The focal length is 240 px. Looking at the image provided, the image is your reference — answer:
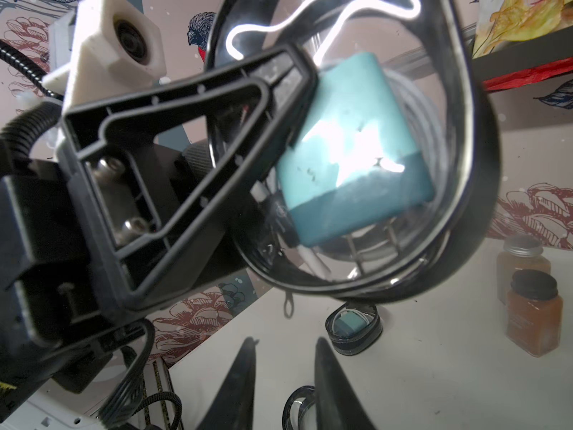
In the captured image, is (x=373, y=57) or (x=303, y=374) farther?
(x=303, y=374)

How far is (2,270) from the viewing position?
65mm

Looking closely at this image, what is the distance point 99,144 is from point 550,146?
27.69 inches

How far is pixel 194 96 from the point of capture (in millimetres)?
74

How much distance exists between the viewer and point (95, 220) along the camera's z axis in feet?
0.235

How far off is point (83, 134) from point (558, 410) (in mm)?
503

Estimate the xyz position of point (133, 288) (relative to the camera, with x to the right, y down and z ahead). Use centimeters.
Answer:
(-4.3, 2.0, 6.8)

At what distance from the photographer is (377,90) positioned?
2.59 inches

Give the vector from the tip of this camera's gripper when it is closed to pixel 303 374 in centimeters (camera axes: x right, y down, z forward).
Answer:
(3.0, 21.4, 33.4)

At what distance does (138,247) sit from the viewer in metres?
0.068

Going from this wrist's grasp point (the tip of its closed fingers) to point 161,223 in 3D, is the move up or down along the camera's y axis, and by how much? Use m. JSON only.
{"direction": "up", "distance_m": 0.047}

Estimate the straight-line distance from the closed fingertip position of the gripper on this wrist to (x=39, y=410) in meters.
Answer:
0.325

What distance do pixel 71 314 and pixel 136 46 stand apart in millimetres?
122

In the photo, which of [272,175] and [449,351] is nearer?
[272,175]

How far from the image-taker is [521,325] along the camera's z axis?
13.39 inches

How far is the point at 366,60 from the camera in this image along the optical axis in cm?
6.8

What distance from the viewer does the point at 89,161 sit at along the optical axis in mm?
74

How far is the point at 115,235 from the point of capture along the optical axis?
70mm

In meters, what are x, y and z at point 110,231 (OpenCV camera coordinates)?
(-0.052, 0.005, 0.070)

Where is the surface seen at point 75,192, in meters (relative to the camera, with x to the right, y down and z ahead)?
(-0.067, -0.007, 0.076)

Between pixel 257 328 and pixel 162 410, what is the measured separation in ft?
0.727

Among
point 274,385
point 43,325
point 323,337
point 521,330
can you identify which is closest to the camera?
point 43,325

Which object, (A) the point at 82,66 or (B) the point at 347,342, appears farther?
(B) the point at 347,342

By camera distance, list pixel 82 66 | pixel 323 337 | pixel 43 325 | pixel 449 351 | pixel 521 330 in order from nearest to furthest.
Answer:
pixel 43 325
pixel 82 66
pixel 521 330
pixel 449 351
pixel 323 337

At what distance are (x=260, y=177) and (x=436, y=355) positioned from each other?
453mm

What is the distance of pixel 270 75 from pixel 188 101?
1.06 inches

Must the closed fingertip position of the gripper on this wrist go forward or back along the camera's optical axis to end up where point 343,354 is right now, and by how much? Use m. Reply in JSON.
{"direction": "forward", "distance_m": 0.342}
